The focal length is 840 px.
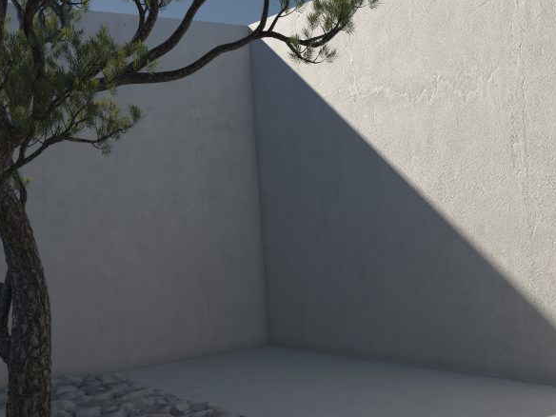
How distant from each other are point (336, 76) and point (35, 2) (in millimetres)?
3940

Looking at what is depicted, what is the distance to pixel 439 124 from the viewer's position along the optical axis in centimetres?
562

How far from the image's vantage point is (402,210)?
19.4 ft

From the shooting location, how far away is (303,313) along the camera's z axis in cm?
688

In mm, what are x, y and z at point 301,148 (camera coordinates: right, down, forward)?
(187, -483, 6800)

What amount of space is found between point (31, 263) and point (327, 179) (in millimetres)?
3702

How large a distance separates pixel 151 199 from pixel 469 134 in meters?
2.59

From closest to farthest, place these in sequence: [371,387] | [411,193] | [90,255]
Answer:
[371,387], [411,193], [90,255]

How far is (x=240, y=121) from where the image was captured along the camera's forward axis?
723 centimetres

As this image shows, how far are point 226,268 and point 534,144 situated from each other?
2.96 m

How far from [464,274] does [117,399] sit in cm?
239

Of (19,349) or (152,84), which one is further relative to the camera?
(152,84)

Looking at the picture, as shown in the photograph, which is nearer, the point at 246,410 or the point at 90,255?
the point at 246,410

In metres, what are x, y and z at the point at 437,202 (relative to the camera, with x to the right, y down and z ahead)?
(1.07, -0.04, 5.66)

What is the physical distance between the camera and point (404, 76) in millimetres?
5860

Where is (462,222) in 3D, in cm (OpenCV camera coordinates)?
(120, 9, 549)

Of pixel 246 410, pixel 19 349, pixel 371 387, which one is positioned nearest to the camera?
pixel 19 349

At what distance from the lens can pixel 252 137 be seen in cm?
729

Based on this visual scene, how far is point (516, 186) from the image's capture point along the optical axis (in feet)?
16.9

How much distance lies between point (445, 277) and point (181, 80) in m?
2.73

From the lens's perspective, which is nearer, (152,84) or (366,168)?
(366,168)

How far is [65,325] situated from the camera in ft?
20.3

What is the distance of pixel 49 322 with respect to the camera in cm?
310
